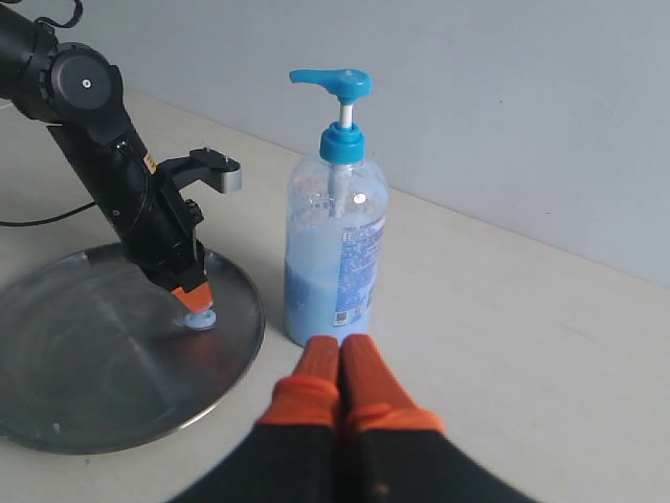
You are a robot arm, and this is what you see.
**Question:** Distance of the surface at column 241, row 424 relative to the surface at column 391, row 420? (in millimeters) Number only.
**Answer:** 388

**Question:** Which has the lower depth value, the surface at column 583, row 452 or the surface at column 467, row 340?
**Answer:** surface at column 583, row 452

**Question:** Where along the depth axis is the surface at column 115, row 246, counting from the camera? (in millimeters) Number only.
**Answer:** 582

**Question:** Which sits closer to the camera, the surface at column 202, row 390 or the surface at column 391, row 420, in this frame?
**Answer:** surface at column 391, row 420

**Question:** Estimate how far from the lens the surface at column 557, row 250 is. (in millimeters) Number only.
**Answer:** 657

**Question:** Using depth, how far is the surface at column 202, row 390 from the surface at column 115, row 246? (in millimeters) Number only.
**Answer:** 218

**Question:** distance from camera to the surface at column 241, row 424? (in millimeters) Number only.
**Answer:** 435

